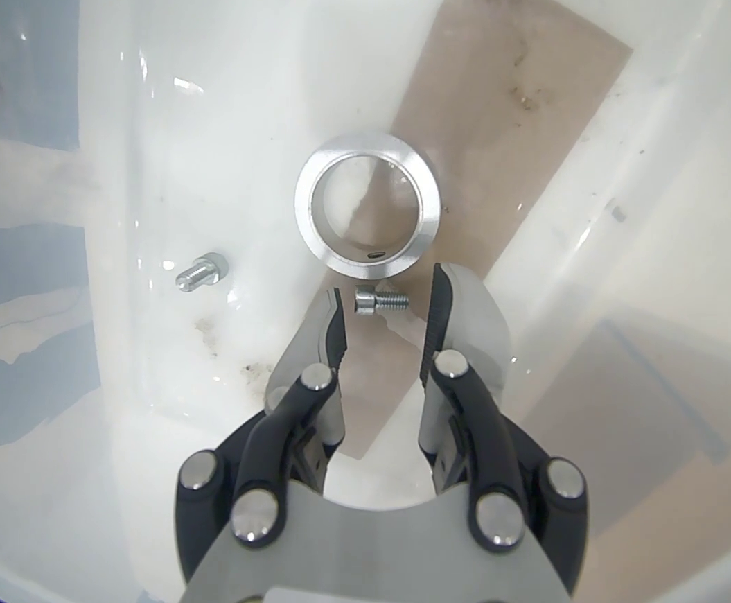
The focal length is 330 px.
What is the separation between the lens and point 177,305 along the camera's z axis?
0.156m

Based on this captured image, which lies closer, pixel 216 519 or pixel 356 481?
pixel 216 519

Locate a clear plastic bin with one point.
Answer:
(696,169)

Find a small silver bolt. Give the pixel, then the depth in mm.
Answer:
(380, 302), 134 mm

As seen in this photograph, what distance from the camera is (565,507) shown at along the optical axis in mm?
63

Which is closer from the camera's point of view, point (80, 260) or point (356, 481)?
point (80, 260)

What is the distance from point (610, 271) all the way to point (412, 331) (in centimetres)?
8.2

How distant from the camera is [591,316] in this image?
138 mm

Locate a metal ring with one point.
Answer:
[366,208]

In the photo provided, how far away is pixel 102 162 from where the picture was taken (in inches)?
4.93

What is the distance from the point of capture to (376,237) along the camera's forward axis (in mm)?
130

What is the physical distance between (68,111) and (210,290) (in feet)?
0.280

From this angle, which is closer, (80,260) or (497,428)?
(497,428)

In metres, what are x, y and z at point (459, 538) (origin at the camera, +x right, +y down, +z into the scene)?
(0.017, 0.041, 0.057)

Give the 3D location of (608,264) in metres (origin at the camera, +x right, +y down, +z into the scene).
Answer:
(0.097, -0.015, 0.126)

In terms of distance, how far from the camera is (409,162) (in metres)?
0.109

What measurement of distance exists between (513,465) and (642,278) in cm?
11.0

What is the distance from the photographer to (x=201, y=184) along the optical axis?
12.6cm

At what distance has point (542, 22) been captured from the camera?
91 mm
